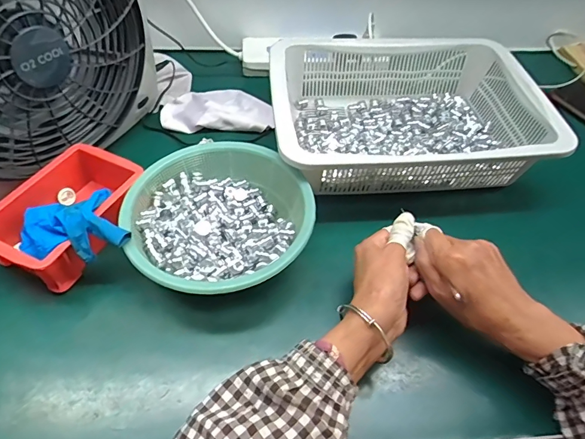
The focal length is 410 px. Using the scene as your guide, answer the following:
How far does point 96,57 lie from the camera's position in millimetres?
463

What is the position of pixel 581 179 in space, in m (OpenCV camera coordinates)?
(0.327, -0.046, 0.469)

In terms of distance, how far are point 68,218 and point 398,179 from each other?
34.8cm

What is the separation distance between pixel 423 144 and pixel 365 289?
0.950ft

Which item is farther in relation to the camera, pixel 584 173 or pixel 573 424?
pixel 584 173

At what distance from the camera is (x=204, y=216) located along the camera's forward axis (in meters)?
0.448

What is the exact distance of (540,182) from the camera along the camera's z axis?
49.1 centimetres

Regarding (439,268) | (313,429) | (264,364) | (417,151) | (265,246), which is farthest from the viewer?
(417,151)

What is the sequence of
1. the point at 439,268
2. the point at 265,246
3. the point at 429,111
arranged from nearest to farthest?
the point at 439,268 < the point at 265,246 < the point at 429,111

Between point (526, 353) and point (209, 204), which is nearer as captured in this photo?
point (526, 353)

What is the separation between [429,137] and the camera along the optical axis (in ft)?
1.876

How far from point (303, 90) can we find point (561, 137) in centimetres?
33.5

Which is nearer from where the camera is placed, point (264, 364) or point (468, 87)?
point (264, 364)

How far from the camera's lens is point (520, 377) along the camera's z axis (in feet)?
1.219

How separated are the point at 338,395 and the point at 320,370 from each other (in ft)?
0.073

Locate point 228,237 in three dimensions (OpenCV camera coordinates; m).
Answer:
(-0.068, 0.019, 0.440)

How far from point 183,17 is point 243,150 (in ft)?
1.134

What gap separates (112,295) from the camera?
42.5cm

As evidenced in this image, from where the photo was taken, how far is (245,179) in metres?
0.492

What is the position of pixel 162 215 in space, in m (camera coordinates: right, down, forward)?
(-0.134, -0.004, 0.429)

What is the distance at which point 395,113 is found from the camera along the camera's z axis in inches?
23.62

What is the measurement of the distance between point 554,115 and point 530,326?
0.275 meters

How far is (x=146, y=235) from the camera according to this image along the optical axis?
0.417m
